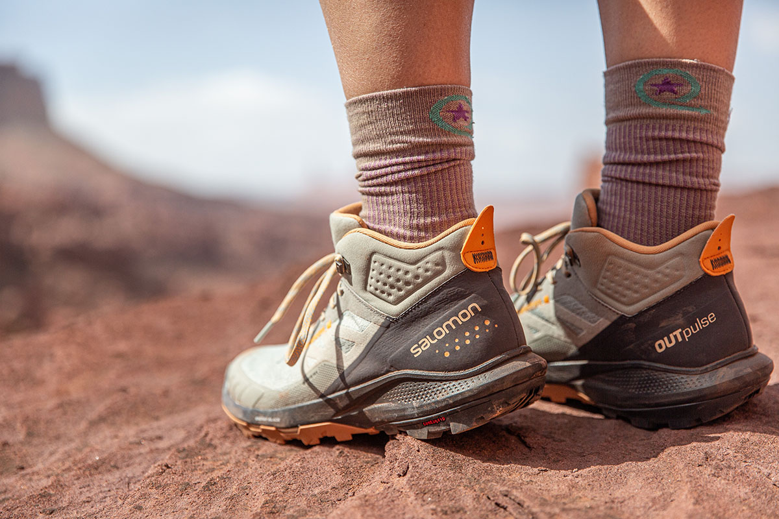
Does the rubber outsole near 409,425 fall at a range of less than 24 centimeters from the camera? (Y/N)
N

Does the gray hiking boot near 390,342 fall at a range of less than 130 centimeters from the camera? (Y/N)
Y

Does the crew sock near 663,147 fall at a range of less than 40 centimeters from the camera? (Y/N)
N

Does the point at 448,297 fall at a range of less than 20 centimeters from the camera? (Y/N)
N

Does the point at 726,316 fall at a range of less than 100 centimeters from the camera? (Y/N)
Y

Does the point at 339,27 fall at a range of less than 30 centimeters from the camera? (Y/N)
N

